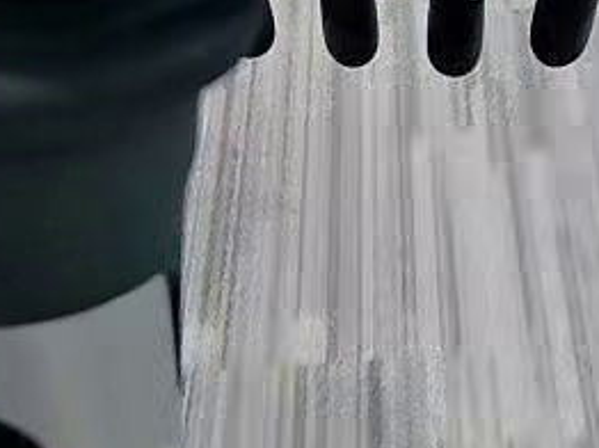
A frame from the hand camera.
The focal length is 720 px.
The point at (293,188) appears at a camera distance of 80.0 centimetres.
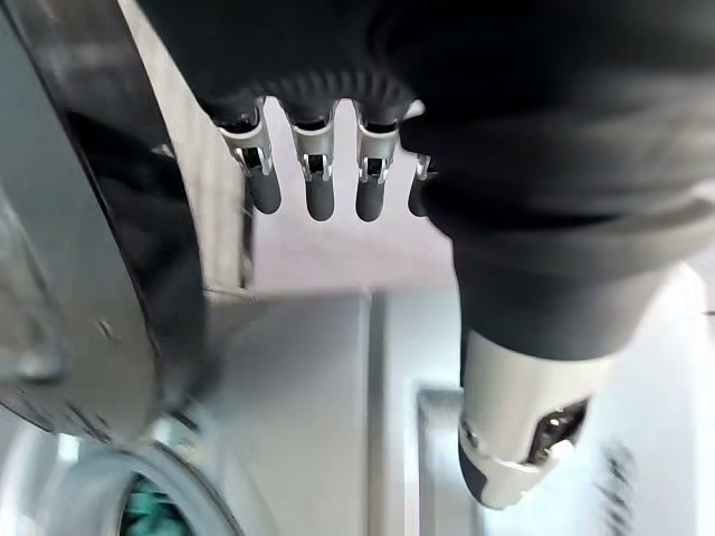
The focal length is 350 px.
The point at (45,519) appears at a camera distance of 37.8 centimetres.
